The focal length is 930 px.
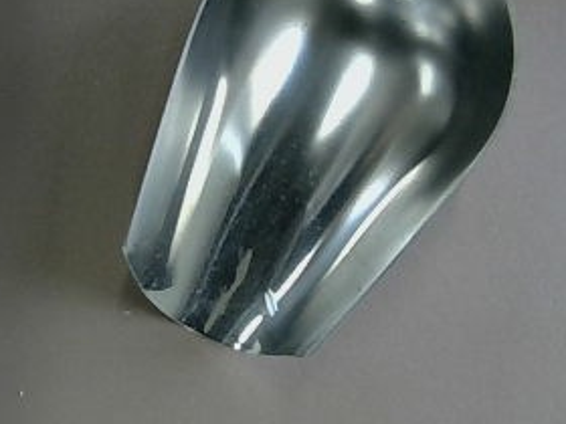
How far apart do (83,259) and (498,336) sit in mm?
144

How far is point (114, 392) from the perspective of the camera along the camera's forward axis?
1.003ft

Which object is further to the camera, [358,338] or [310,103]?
[358,338]

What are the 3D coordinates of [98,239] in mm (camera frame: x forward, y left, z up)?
(308, 62, -9)

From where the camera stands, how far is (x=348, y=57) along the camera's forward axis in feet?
0.972

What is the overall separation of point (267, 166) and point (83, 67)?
0.072 metres

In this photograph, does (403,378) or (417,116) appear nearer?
(417,116)

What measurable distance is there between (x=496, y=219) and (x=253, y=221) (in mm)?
88

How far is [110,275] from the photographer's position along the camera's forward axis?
30.8 centimetres

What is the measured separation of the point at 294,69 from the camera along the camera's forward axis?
29.5 centimetres

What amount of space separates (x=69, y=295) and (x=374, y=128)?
0.113 m

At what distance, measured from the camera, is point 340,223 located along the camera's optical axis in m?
0.296

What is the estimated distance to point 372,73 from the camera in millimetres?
296

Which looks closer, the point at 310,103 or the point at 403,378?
the point at 310,103

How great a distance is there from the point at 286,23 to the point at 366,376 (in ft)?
0.396

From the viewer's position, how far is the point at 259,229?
0.297 metres

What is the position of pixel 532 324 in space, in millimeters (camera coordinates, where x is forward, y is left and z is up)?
(327, -86, -39)

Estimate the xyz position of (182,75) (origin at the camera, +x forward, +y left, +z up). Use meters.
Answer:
(0.283, 0.030, 0.041)

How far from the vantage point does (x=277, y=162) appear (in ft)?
0.970

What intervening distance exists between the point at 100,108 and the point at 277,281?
0.274 feet

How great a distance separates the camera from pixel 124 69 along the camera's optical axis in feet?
1.024
